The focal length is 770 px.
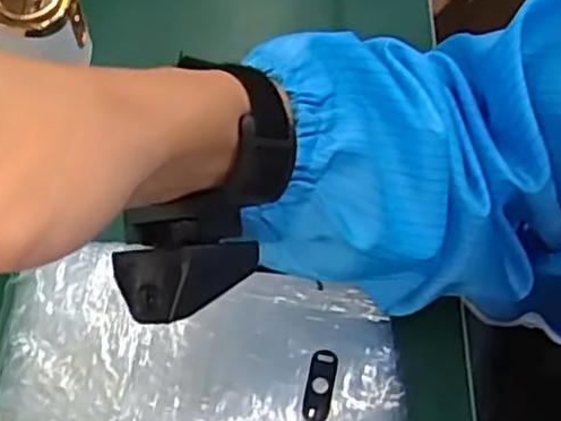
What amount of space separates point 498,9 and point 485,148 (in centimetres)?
93.2

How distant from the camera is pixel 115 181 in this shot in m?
0.210

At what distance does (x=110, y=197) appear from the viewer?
21.0 cm

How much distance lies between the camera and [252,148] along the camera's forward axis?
0.905 feet

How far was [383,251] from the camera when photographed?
0.331m

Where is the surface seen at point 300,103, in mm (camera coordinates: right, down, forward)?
(8, -42, 300)

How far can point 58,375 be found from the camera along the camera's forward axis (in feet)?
1.359

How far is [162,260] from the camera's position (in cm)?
27.5

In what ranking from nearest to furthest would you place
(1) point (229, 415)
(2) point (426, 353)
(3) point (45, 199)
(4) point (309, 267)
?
(3) point (45, 199) → (4) point (309, 267) → (1) point (229, 415) → (2) point (426, 353)

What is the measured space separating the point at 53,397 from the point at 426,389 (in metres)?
0.228

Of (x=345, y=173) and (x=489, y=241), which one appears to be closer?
(x=345, y=173)

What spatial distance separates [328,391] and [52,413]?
0.149m

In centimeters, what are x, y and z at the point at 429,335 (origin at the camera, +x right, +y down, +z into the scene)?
(9.1, 7.7, 47.6)

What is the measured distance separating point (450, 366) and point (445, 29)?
852 millimetres

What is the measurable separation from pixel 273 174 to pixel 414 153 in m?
0.080

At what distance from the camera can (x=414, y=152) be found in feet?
1.115

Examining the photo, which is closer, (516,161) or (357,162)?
(357,162)

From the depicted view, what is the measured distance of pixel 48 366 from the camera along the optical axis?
16.38 inches

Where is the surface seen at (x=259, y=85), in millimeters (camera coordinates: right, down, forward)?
(-8, -47, 289)

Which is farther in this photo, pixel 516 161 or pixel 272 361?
pixel 272 361

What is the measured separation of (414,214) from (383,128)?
0.042 meters

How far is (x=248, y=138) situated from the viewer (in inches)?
10.76

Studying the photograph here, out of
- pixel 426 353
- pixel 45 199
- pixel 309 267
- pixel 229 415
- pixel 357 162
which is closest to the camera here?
pixel 45 199
